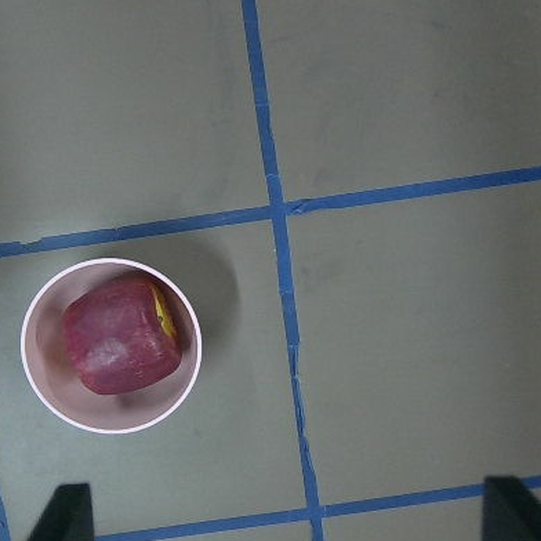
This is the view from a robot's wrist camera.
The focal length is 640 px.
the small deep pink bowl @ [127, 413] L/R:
left
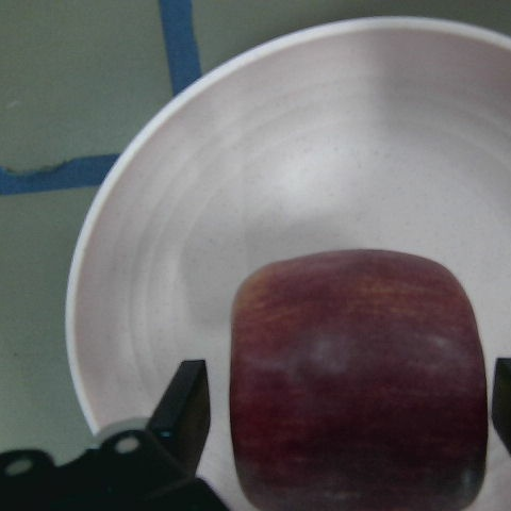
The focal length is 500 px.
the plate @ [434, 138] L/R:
right
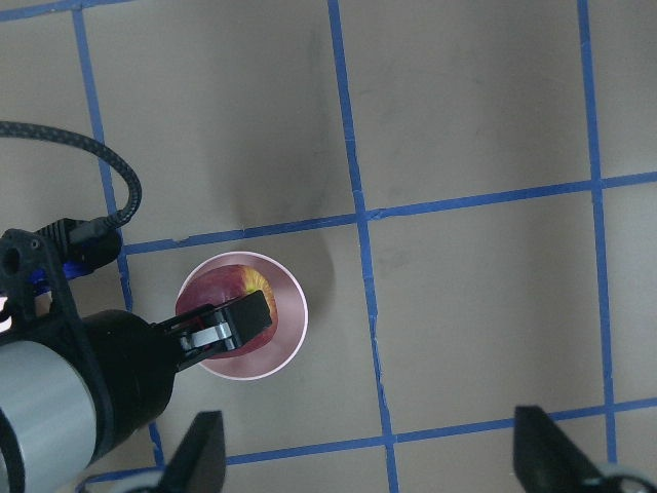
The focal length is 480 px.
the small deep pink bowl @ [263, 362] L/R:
left
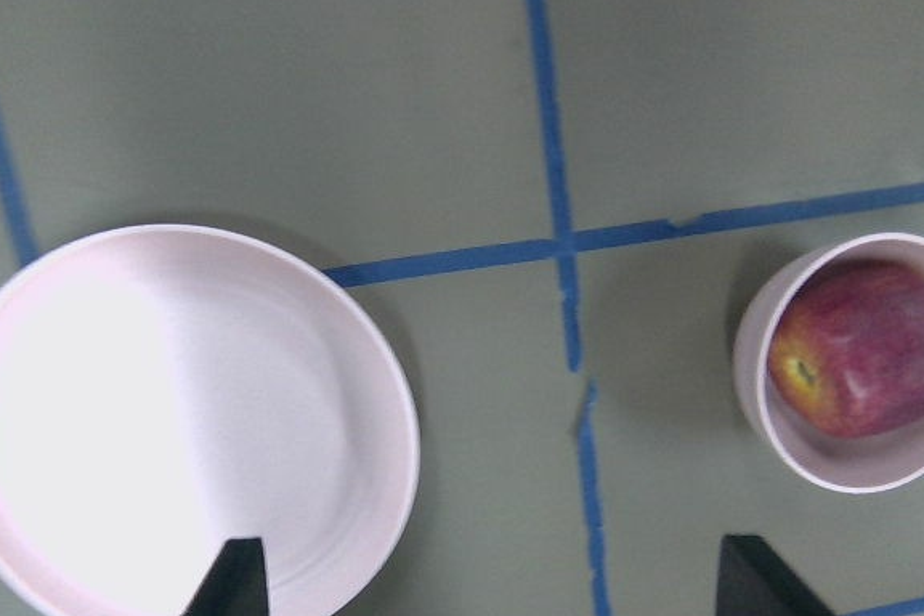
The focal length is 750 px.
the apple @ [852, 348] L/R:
right
